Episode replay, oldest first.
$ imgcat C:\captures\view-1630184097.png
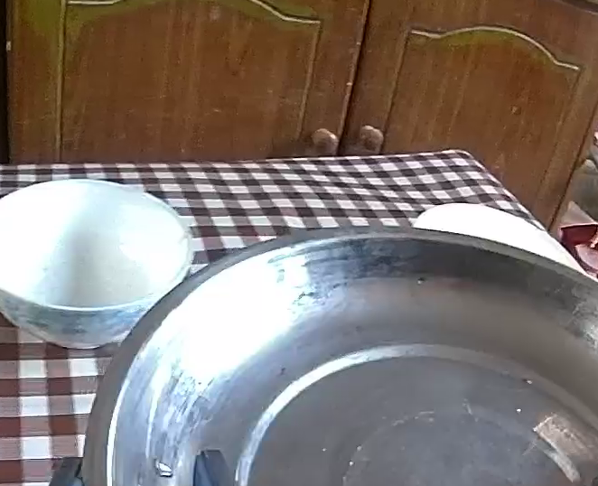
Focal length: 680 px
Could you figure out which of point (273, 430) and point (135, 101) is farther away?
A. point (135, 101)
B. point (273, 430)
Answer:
A
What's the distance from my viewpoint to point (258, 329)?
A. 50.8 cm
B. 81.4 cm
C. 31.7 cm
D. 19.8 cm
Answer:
D
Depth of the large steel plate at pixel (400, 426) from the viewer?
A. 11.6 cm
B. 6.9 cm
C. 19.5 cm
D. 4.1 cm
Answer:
C
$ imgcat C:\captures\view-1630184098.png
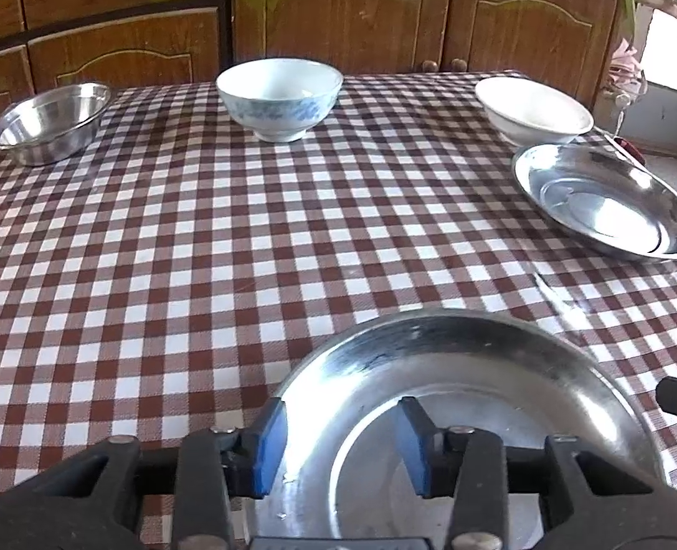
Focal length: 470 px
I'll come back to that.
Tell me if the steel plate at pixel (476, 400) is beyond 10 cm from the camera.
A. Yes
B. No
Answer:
A
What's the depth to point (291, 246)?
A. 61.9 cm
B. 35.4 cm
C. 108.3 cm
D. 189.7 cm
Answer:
B
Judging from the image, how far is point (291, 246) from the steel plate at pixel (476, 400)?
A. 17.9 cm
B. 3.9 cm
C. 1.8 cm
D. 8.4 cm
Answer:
A
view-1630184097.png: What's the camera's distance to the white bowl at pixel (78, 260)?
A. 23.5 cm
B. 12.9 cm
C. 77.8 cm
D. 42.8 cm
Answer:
D
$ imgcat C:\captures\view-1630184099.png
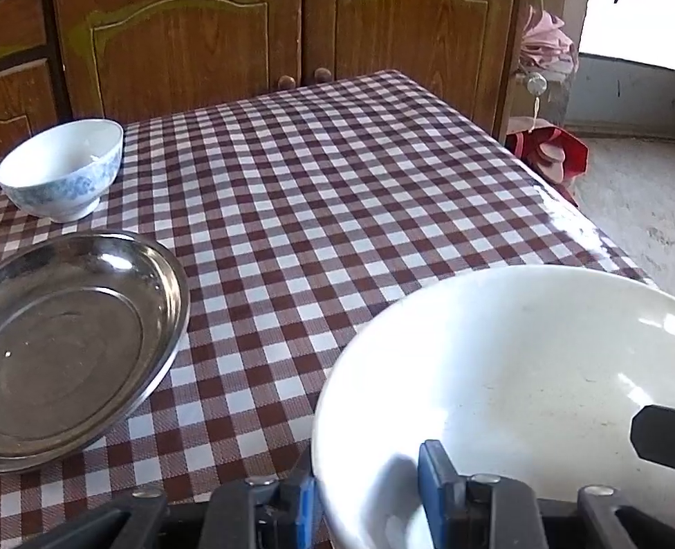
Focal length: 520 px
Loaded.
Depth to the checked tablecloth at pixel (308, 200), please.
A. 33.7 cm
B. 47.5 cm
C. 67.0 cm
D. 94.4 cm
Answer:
B
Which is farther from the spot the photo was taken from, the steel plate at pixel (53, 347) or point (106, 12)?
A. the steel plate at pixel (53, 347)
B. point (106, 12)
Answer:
B
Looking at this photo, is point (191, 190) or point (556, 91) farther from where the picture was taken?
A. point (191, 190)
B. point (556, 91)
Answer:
B
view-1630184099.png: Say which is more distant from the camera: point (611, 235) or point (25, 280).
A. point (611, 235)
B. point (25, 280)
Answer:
A
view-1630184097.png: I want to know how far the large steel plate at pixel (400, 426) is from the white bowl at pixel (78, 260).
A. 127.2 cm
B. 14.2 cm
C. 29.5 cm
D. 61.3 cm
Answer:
C
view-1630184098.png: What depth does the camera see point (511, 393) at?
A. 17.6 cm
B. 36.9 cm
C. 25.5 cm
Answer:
C
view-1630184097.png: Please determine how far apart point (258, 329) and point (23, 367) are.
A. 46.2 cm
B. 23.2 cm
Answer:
B
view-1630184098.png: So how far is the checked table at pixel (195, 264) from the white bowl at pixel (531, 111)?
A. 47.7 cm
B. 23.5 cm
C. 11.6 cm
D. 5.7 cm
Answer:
A
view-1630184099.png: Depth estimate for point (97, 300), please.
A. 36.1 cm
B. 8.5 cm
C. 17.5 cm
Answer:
A
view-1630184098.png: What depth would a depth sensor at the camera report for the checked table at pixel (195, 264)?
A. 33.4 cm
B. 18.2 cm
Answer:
A
